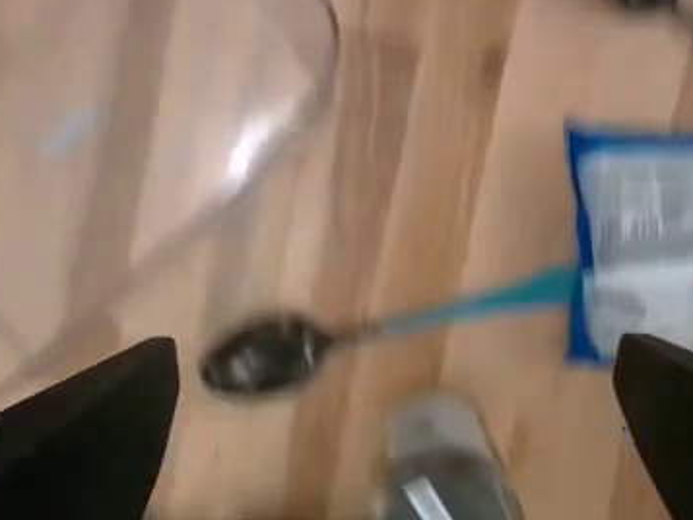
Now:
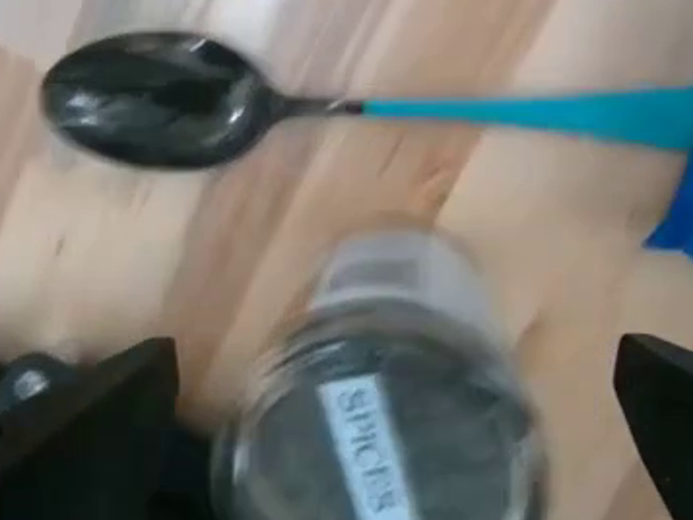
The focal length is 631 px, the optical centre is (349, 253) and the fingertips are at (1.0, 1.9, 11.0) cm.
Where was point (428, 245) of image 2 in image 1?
[438, 399]
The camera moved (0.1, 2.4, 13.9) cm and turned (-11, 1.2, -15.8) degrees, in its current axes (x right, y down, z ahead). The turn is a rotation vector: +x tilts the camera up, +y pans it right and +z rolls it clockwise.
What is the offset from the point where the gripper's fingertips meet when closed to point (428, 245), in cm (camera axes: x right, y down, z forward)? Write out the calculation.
Match in image 1: (438, 399)
Lens distortion: small
Corrected for the turn = (438, 399) rotated by (11, -1.2, 15.8) degrees = (397, 293)
Parallax in y = 293 - 245 = 48 px
Pixels from centre = 293 - 253 = 40 px
Depth = (focal length * move down - pixels from centre * move ahead) / parallax = (631 * 2.4 - 40 * 13.9) / 48 = (1514.4 - 556) / 48 = 958.4 / 48 = 20.0 cm
Right of the camera = (x - centre x) * depth / focal length = (428 - 349) * 20.0 / 631 = 2.5 cm
Down from the camera = (y - centre y) * depth / focal length = (245 - 253) * 20.0 / 631 = -0.3 cm
From the fingertips = (right, down, depth) - fingertips = (2.5, -0.3, 20.0) - (1.0, 1.9, 11.0) = (1.5, -2.2, 9.0) cm
Between the fingers? no
